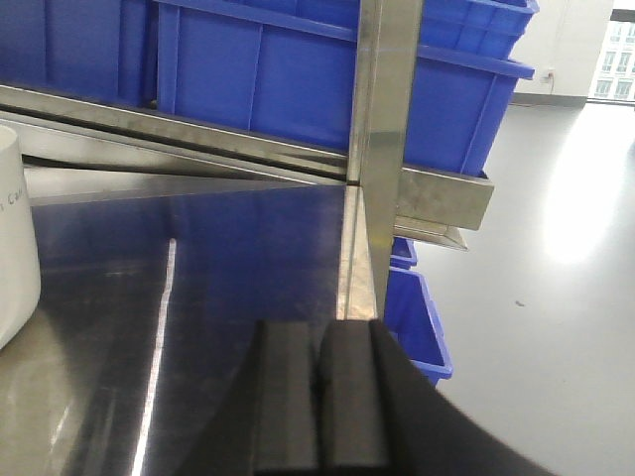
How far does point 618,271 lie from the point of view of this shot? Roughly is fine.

The camera sees point 618,271 at a depth of 2.32 m.

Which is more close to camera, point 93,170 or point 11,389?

Between point 93,170 and point 11,389, the one that comes first in depth is point 11,389.

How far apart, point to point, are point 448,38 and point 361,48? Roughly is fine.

The Euclidean distance from point 448,38 to point 361,48 measures 0.13 m.

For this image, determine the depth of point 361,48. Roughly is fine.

The estimated depth of point 361,48 from the camera is 0.53 m.

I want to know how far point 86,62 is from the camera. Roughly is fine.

From the lens, point 86,62 is about 0.63 m away.

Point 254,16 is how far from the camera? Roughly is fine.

From where the picture was taken, point 254,16 is about 0.57 m away.

